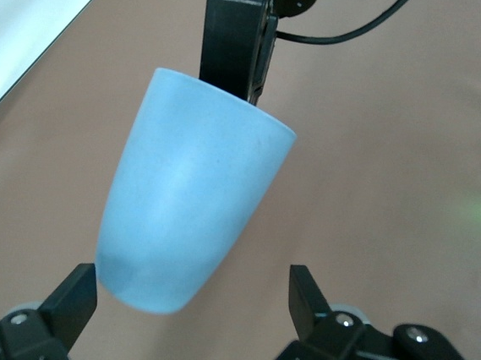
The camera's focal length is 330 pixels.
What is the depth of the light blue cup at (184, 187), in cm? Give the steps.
True size: about 12.3 cm
Edge pixels: (128, 305), (230, 95)
Apparent size = sqrt((230 - 128)^2 + (305 - 95)^2) = 233 px
Distance from the camera = focal length * true size / apparent size = 330 * 12.3 / 233 = 17.4 cm
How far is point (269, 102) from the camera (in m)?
0.677
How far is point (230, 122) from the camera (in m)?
0.156
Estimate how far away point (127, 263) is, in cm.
17.2
